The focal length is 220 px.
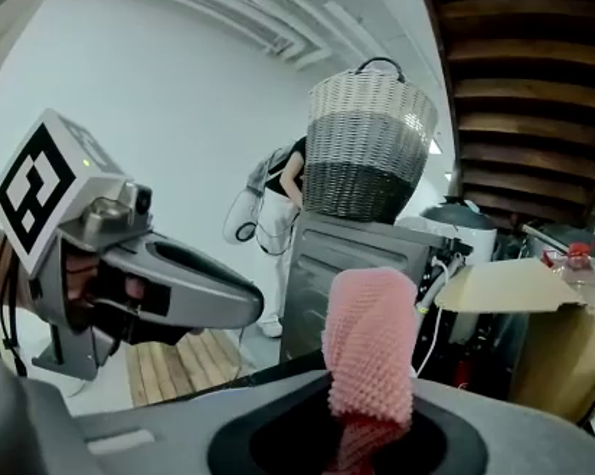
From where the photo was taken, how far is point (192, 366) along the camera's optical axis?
1158 millimetres

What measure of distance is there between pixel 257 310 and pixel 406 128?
1.926 ft

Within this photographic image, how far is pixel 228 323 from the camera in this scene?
13.5cm

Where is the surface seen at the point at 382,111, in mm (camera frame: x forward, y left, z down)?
(502, -201, -333)

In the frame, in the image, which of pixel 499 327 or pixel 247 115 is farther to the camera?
pixel 247 115

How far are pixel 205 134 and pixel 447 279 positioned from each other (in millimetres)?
1814

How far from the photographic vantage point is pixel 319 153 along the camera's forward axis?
0.611m

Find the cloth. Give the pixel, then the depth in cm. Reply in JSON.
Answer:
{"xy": [368, 340], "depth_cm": 7.5}

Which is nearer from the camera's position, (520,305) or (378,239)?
(520,305)

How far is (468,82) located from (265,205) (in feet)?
5.322

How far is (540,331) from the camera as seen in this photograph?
24.8 centimetres

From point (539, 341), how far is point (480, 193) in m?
2.005

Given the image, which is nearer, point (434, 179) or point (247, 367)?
point (247, 367)

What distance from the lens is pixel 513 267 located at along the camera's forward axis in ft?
1.312

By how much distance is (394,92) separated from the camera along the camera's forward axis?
0.494 metres

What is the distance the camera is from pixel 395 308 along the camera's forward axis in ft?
0.273

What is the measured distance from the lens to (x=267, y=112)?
72.74 inches

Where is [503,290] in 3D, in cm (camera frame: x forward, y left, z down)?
(27.7, -37.1, 9.0)
